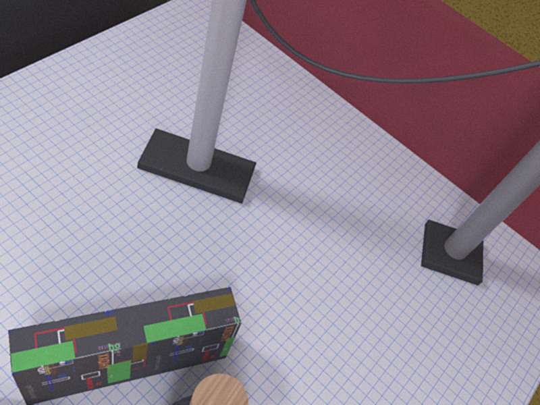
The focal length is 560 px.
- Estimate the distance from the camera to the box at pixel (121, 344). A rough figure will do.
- I'd estimate 44 centimeters.
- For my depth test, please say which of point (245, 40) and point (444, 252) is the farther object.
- Point (245, 40) is farther.
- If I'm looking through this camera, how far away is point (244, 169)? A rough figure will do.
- 67 centimeters.
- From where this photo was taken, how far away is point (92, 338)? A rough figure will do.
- Close to 44 centimeters.
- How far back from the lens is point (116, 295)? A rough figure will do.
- Roughly 56 centimeters from the viewpoint.
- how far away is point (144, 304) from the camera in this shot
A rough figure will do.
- Depth: 47 centimeters.
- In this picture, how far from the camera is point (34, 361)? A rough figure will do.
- About 42 centimeters from the camera.
